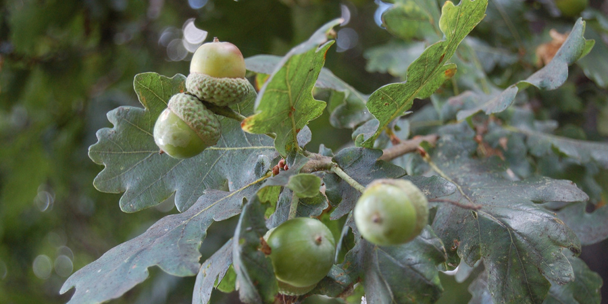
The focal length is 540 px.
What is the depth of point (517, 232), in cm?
18.1
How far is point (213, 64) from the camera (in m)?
0.166
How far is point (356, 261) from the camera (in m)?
0.168
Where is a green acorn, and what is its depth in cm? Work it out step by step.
Position in the image: (391, 212)
Endpoints: (355, 220), (427, 203)
Apparent span = sqrt((427 - 355)^2 + (220 - 203)^2) = 74 px
Actual span ≈ 1.8 cm
Depth = focal length * actual span / apparent span = 540 * 1.8 / 74 = 13.1 cm
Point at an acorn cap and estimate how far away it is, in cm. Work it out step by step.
Position in the image: (413, 198)
Endpoints: (390, 178), (427, 221)
Apparent span = sqrt((427 - 390)^2 + (221 - 178)^2) = 57 px
Actual span ≈ 1.4 cm
Depth = focal length * actual span / apparent span = 540 * 1.4 / 57 = 13.3 cm
